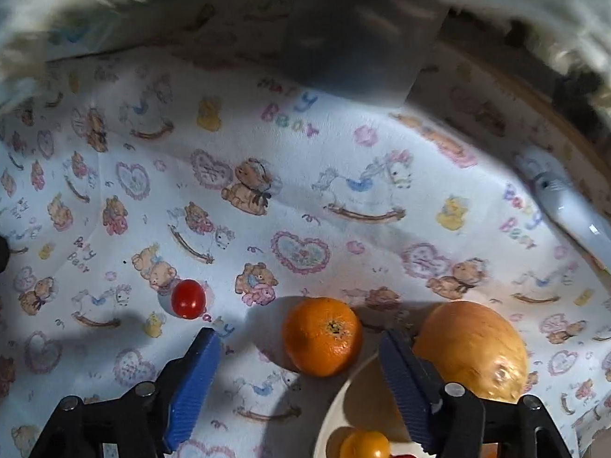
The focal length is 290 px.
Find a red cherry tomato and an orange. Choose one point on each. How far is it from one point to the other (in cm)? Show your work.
Red cherry tomato: pixel (189, 299), depth ≈ 17.2 cm
Orange: pixel (323, 334), depth ≈ 15.6 cm
Offset in the image plane ≈ 8.6 cm
Depth offset = 17.2 - 15.6 = 1.6 cm
Distance = √(offset in the image plane² + depth offset²) = √(8.6² + 1.6²) = 8.7 cm
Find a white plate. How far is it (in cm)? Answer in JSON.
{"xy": [323, 436], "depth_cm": 12.7}
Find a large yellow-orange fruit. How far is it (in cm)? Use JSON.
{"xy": [472, 348], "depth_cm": 11.2}
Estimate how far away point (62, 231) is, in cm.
19.2
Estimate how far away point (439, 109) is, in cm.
16.4
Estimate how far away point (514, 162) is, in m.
0.151
